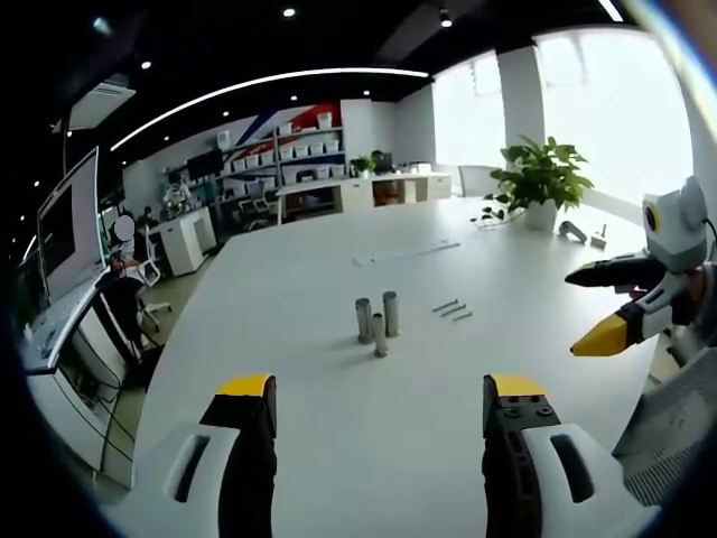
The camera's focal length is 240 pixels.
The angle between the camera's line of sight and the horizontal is 26 degrees.
